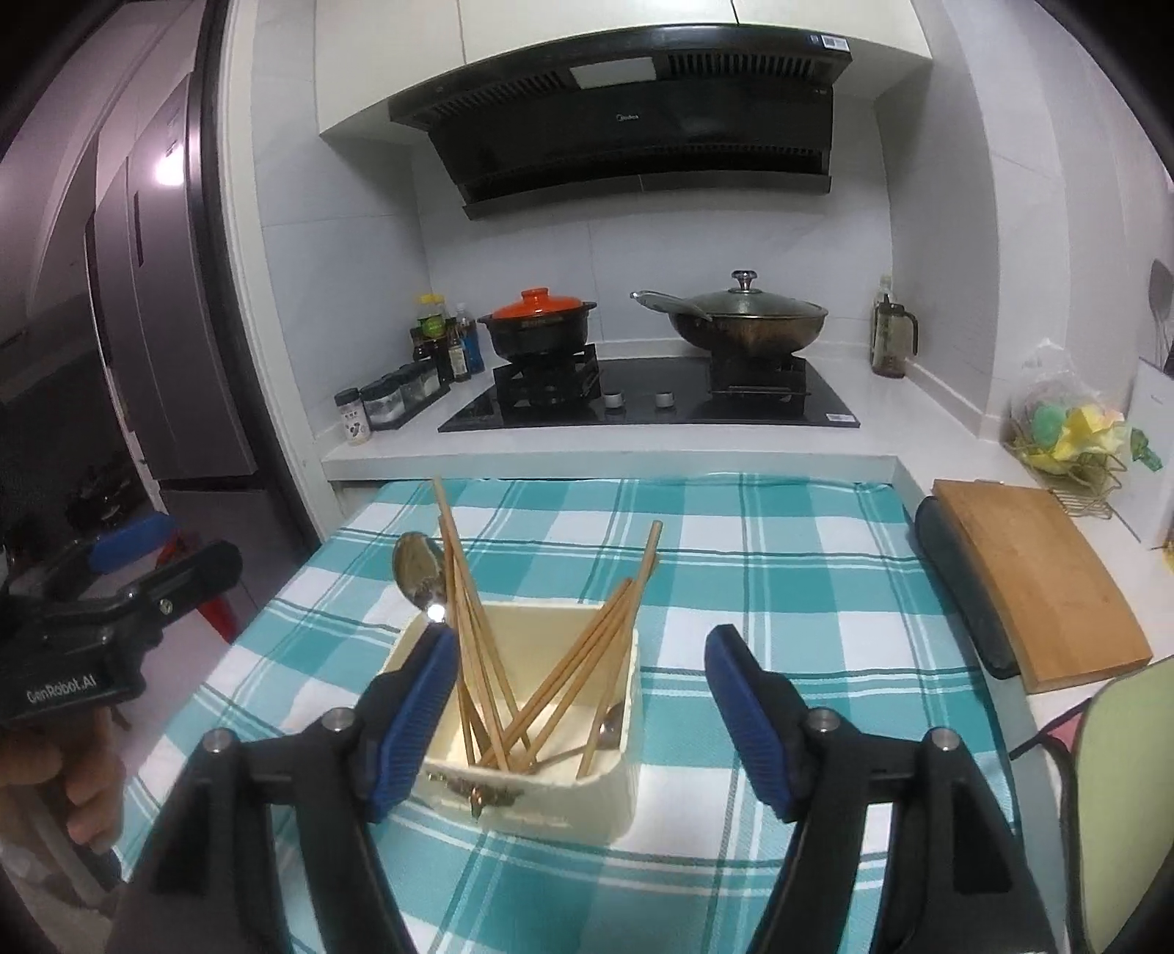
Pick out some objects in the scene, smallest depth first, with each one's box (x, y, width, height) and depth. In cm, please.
wooden chopstick: [478, 578, 154, 189]; 28.6 cm
metal spoon: [392, 531, 55, 91]; 28.8 cm
wooden chopstick: [432, 477, 87, 242]; 30.6 cm
spice jar: [335, 387, 36, 58]; 80.4 cm
spice jar: [360, 373, 46, 57]; 86.0 cm
black gas stove: [439, 345, 420, 87]; 88.0 cm
spice jar: [396, 361, 35, 52]; 94.2 cm
spice jar: [411, 361, 31, 38]; 102.5 cm

